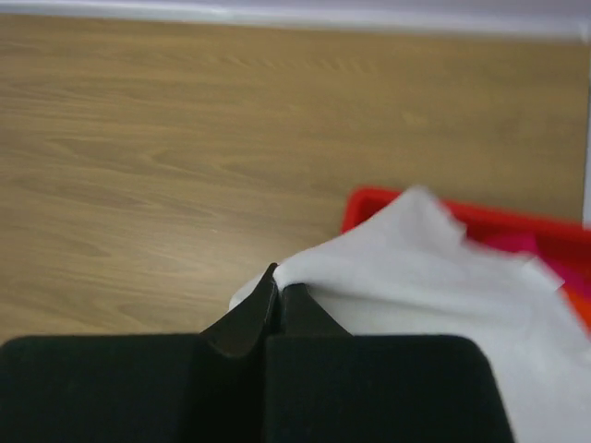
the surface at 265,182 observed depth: 49.0 centimeters
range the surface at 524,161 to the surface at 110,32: 68.3 centimeters
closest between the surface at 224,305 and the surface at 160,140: the surface at 224,305
